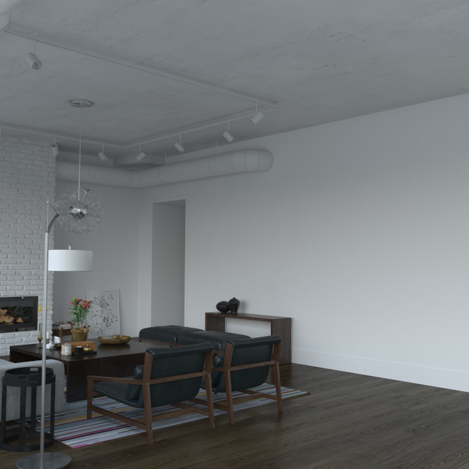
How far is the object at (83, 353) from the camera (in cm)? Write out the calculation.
Edges: (73, 354), (96, 352)
True span ≈ 24.4 cm
Span in pixels = √((96 - 73)² + (354 - 352)²) = 23 px
Focal length ≈ 580 px
Distance from the camera = focal length × true span / span in pixels = 580 × 24.4 / 23 = 615.3 cm
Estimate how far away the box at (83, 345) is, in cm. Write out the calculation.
Edges: (71, 348), (95, 346)
True span ≈ 25.3 cm
Span in pixels = √((95 - 71)² + (348 - 346)²) = 24 px
Distance from the camera = focal length × true span / span in pixels = 580 × 25.3 / 24 = 611.4 cm
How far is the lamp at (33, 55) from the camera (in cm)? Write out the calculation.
Edges: (35, 41), (41, 66)
True span ≈ 21.3 cm
Span in pixels = √((41 - 35)² + (66 - 41)²) = 26 px
Distance from the camera = focal length × true span / span in pixels = 580 × 21.3 / 26 = 475.2 cm
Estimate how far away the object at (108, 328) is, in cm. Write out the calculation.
Edges: (106, 317), (106, 339)
True span ≈ 25.4 cm
Span in pixels = 339 - 317 = 22 px
Distance from the camera = focal length × true span / span in pixels = 580 × 25.4 / 22 = 669.6 cm
